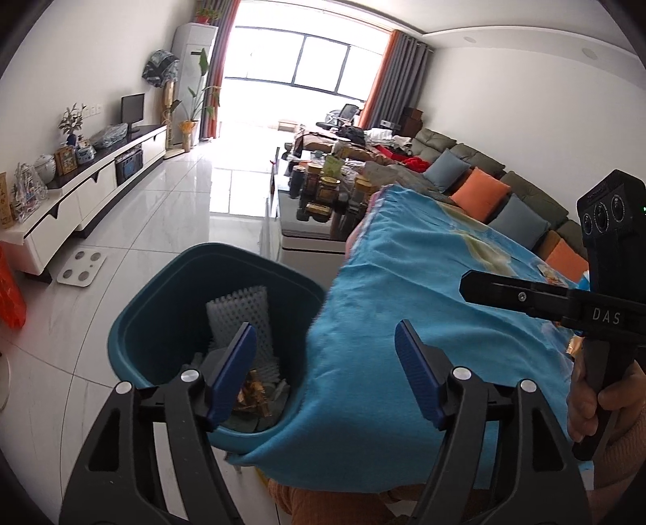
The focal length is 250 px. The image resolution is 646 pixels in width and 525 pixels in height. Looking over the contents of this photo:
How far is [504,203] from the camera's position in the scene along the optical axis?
148.3cm

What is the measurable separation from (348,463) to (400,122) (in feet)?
12.46

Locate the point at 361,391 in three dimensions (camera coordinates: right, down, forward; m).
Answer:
(0.021, 0.078, 0.132)

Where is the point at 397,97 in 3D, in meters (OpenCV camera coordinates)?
(1.026, -2.353, 2.937)

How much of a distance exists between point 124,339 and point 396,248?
302 mm

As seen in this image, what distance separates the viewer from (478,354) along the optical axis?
0.17m

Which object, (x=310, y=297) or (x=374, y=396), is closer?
(x=374, y=396)

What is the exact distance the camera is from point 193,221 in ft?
4.67

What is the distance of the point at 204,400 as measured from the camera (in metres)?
0.06

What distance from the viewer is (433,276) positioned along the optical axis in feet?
0.81

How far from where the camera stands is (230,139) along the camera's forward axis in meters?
3.12

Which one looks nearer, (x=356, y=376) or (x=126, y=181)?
(x=356, y=376)

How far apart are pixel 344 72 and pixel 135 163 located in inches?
156.49

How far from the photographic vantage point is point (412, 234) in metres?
0.30

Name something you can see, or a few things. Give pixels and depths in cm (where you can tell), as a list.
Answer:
- white foam net sleeve [238, 311]
- teal bin [162, 311]: 22.1 cm
- low white TV cabinet [77, 202]
- crumpled gold wrapper [252, 398]: 25.1 cm
- blue cloth [404, 283]: 22.5 cm
- orange plastic bag [10, 299]

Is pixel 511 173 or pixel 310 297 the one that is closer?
pixel 310 297

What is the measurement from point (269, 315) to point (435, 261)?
213 mm

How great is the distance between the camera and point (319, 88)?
382.7 cm
